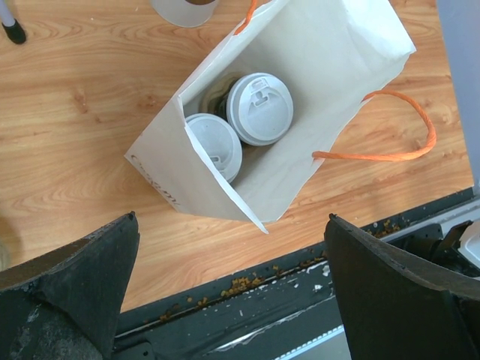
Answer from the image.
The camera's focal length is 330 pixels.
Operator: How broad is the round white plastic lid at (260, 100) (inches)? Roughly is fine. Just the number.
Robot: 3
Operator: The round white plastic lid at (260, 100) vs the white paper bag at (333, 45), which is nearer the lens?
Robot: white paper bag
